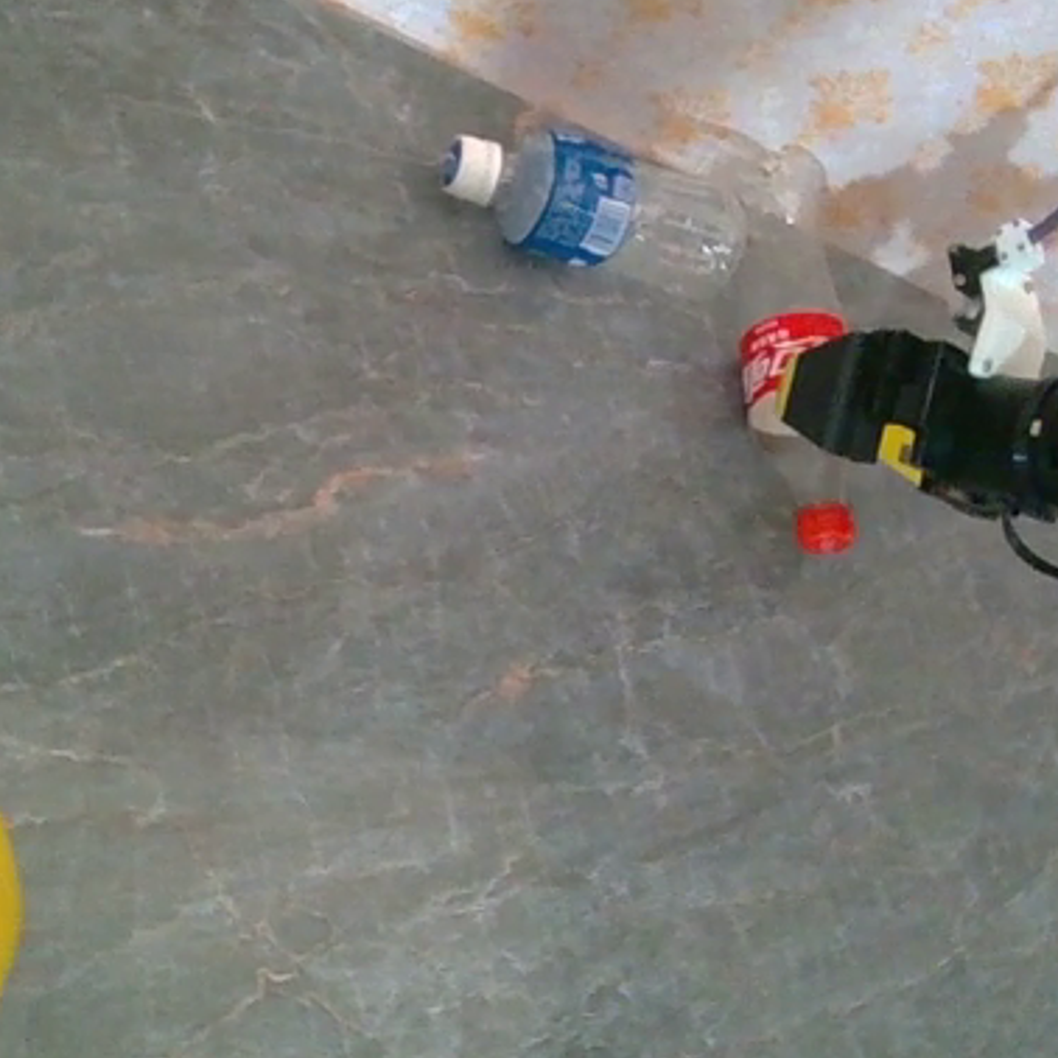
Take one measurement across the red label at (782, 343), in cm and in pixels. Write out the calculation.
Physical span ≈ 5.6 cm
Opposite edges: (742, 378), (821, 311)
Apparent span = √((821 - 742)² + (378 - 311)²) = 104 px
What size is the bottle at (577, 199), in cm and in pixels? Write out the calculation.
Physical span ≈ 16.4 cm
Opposite edges: (446, 155), (741, 254)
Apparent span = √((741 - 446)² + (254 - 155)²) = 311 px
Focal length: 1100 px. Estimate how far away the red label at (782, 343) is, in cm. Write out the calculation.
Depth = focal length × physical span / apparent span = 1100 × 5.6 / 104 = 59.2 cm
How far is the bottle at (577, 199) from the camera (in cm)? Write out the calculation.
Depth = focal length × physical span / apparent span = 1100 × 16.4 / 311 = 58.0 cm
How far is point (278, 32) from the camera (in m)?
0.551
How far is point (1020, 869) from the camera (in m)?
0.605
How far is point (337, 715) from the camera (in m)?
0.423
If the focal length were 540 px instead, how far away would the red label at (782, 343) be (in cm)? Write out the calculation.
Depth = focal length × physical span / apparent span = 540 × 5.6 / 104 = 29.1 cm
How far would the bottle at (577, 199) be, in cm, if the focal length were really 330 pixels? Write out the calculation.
Depth = focal length × physical span / apparent span = 330 × 16.4 / 311 = 17.4 cm
